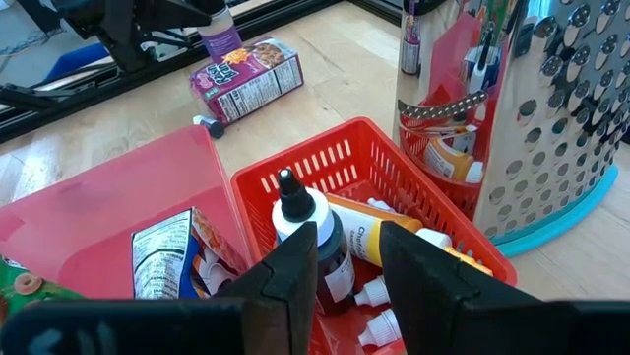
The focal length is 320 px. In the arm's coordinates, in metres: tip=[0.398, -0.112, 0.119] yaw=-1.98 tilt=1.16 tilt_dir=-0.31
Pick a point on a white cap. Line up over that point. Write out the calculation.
White cap: at (381, 333)
Where the gripper would land: (372, 333)
Gap right in the image ~ 0.004 m
Gap up in the image ~ 0.000 m
Image right, in the arm's axes = (cos(yaw), sin(yaw)) = (cos(-1.98), sin(-1.98)) = (-0.398, -0.917)
Image up, in the arm's axes = (-sin(yaw), cos(yaw)) = (0.917, -0.398)
Move = gap right * image right + gap up * image up = 0.004 * (-0.398, -0.917) + 0.000 * (0.917, -0.398) = (-0.002, -0.004) m
New position = tip + move = (0.398, -0.112) + (-0.002, -0.004) = (0.396, -0.116) m
Distance to move = sqrt((-0.002)**2 + (-0.004)**2) = 0.004 m
Lined up already (within 0.02 m)? 0.004 < 0.02, so yes
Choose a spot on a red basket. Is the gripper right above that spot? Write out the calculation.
Red basket: at (348, 162)
Where the gripper would land: (372, 333)
Gap right in the image ~ -0.002 m
Gap up in the image ~ 0.125 m
Image right, in the arm's axes = (cos(yaw), sin(yaw)) = (cos(-1.98), sin(-1.98)) = (-0.398, -0.917)
Image up, in the arm's axes = (-sin(yaw), cos(yaw)) = (0.917, -0.398)
Move = gap right * image right + gap up * image up = -0.002 * (-0.398, -0.917) + 0.125 * (0.917, -0.398) = (0.115, -0.048) m
New position = tip + move = (0.398, -0.112) + (0.115, -0.048) = (0.513, -0.160) m
Distance to move = sqrt(0.115**2 + (-0.048)**2) = 0.125 m
Lined up (within 0.02 m)? 0.125 >= 0.02, so no
